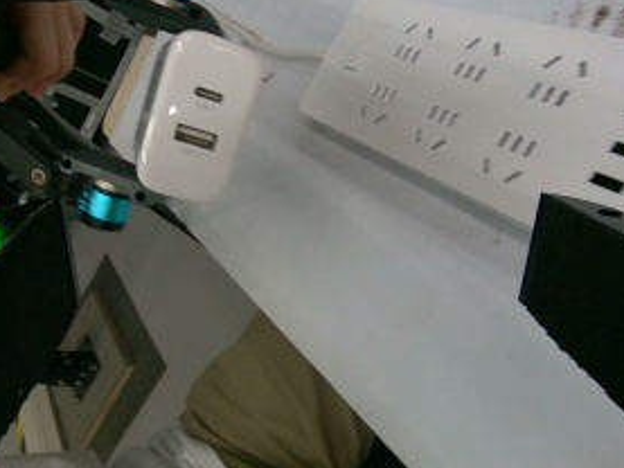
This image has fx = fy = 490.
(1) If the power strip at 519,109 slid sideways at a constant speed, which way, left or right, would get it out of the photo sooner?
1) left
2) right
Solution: 2)
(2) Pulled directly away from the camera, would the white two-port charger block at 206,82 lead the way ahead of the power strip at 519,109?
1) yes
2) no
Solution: 2)
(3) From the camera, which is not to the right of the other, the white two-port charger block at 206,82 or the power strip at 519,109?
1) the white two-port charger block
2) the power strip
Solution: 1)
